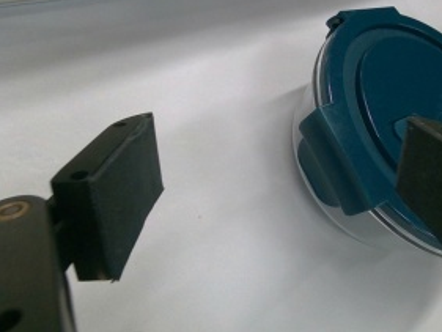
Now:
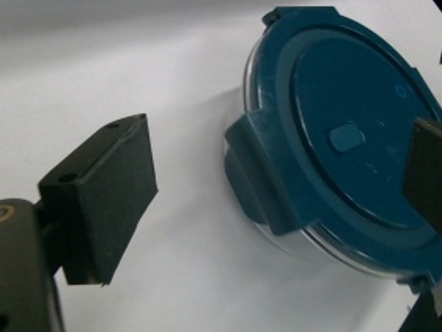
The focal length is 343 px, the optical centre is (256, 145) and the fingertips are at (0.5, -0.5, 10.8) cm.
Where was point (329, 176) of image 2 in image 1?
[396, 163]
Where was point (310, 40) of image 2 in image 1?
[373, 39]
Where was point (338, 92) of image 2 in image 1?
[401, 86]
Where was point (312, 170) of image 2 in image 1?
[379, 158]
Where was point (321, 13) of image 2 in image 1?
[382, 14]
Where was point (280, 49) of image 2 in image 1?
[346, 49]
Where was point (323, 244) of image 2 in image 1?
[391, 224]
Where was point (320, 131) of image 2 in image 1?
[385, 122]
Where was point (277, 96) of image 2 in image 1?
[345, 91]
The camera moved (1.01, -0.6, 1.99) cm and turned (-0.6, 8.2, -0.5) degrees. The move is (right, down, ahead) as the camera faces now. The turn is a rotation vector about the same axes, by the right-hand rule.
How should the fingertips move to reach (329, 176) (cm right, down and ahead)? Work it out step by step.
Match in image 1: (396, 163)
Lens distortion: small
With the camera's turn undone = (396, 163) rotated by (0.6, -8.2, 0.5) degrees = (341, 160)
Disparity in y = 160 − 176 = -16 px
Pixels from centre = 160 − 145 = 15 px
Depth = (focal length × move down − pixels from centre × move ahead) ÷ disparity = (343 × (-0.6) − 15 × 1.99) ÷ (-16) = (-205.8 − 29.85) ÷ (-16) = -235.65 ÷ (-16) = 14.7 cm
Right of the camera = (x − centre x) × depth ÷ focal length = (329 − 256) × 14.7 ÷ 343 = 3.1 cm
Down from the camera = (y − centre y) × depth ÷ focal length = (176 − 145) × 14.7 ÷ 343 = 1.3 cm
Offset = (right, down, depth) − fingertips = (3.1, 1.3, 14.7) − (0.5, -0.5, 10.8) = (2.6, 1.8, 3.9) cm
Would the fingertips close on that exact spot? no
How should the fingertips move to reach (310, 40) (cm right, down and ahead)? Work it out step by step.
Match in image 1: (373, 39)
Lens distortion: small
With the camera's turn undone = (373, 39) rotated by (0.6, -8.2, 0.5) degrees = (322, 40)
Disparity in x = 322 − 310 = 12 px
Pixels from centre = 322 − 256 = 66 px
Depth = (focal length × move right − pixels from centre × move ahead) ÷ disparity = (343 × 1.01 − 66 × 1.99) ÷ 12 = (346.43 − 131.34) ÷ 12 = 215.09 ÷ 12 = 17.9 cm
Right of the camera = (x − centre x) × depth ÷ focal length = (310 − 256) × 17.9 ÷ 343 = 2.8 cm
Down from the camera = (y − centre y) × depth ÷ focal length = (40 − 145) × 17.9 ÷ 343 = -5.5 cm
Offset = (right, down, depth) − fingertips = (2.8, -5.5, 17.9) − (0.5, -0.5, 10.8) = (2.3, -5.0, 7.1) cm
Would the fingertips close on that exact spot? no
